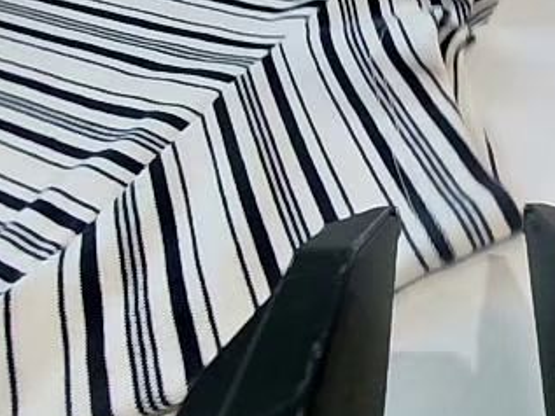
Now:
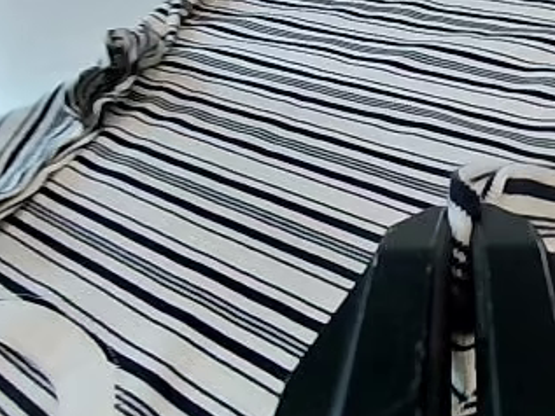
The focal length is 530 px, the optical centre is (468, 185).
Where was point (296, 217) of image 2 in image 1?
[65, 9]
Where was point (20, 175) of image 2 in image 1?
out of view
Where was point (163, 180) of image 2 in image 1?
out of view
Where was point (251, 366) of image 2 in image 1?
out of view
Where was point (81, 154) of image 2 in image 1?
out of view
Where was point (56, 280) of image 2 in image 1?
out of view
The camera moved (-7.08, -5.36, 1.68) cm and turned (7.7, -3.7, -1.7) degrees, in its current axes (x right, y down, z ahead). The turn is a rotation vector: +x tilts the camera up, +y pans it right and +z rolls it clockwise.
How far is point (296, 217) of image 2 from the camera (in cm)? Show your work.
Same point in image 1: (65, 9)
Lens distortion: small
With the camera's turn undone = (65, 9) rotated by (-7.7, 3.7, 1.7) degrees = (133, 81)
Shift in x = 133 - 296 = -163 px
Pixels from centre = 133 - 468 = -335 px
Depth = (focal length × move right - pixels from centre × move ahead) / shift = (530 × (-7.08) - (-335) × 1.68) / (-163) = (-3752.4 - (-562.8)) / (-163) = -3189.6 / (-163) = 19.6 cm
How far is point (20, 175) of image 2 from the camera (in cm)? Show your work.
Same point in image 1: out of view, so can't triangulate
Estimated depth ≈ 23.3 cm
